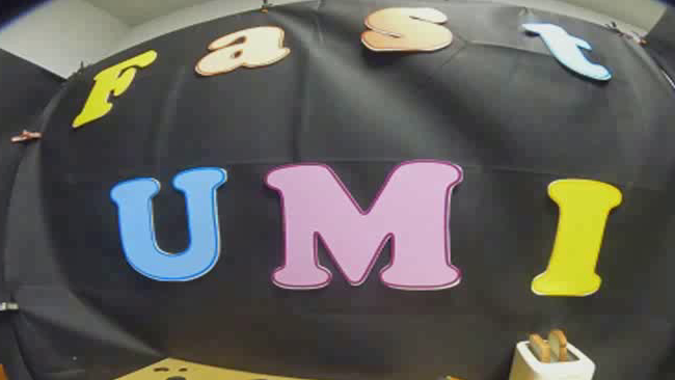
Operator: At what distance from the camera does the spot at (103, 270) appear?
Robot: approximately 713 millimeters
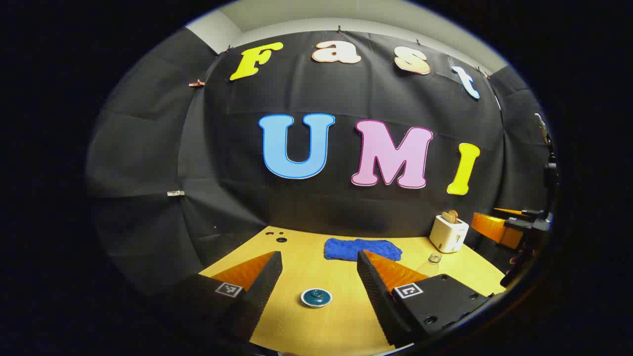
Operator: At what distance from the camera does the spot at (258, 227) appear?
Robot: approximately 844 millimeters
